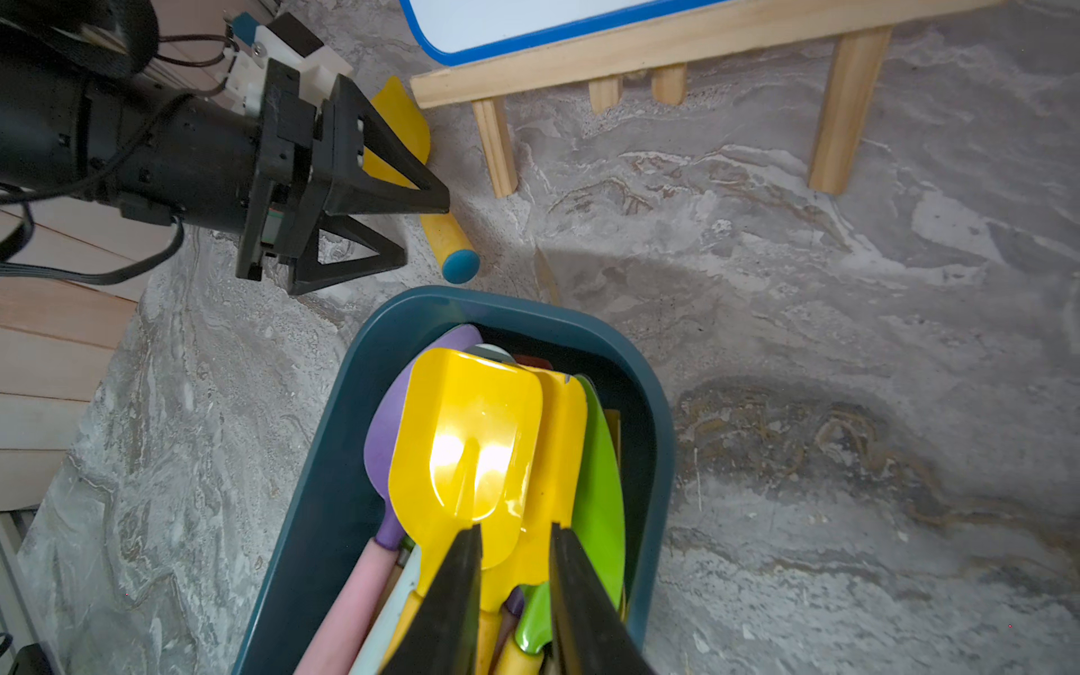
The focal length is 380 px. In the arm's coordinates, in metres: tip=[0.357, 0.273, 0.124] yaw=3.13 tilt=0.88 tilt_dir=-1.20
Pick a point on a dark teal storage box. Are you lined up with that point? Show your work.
Dark teal storage box: at (335, 509)
Where the gripper would land if it went straight down: (586, 521)
Offset right in the image ≈ -0.137 m
Offset up in the image ≈ -0.002 m
Image right, in the arm's axes = (cos(yaw), sin(yaw)) = (cos(3.13), sin(3.13)) = (-1.000, 0.012)
Image up, in the arm's axes = (-sin(yaw), cos(yaw)) = (-0.012, -1.000)
Move = offset right × image right + offset up × image up = -0.137 × (-1.000, 0.012) + (-0.002) × (-0.012, -1.000) = (0.137, 0.000) m
Goal = tip + move = (0.357, 0.273) + (0.137, 0.000) = (0.494, 0.273) m
Length of the move = √(0.137² + 0.000²) = 0.137 m
Lined up (within 0.02 m)? 0.137 ≥ 0.02, so no
